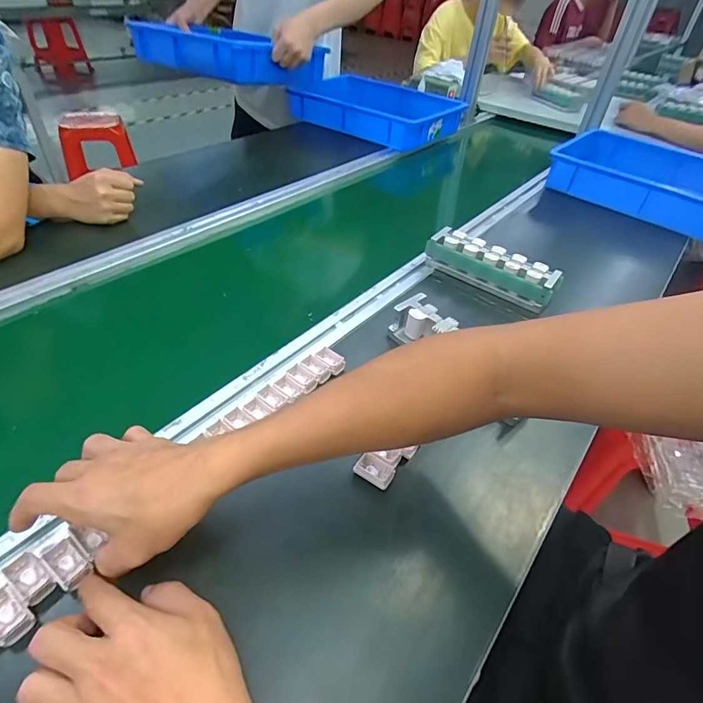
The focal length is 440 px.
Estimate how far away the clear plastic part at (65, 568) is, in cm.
33.1
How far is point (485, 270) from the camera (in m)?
0.635
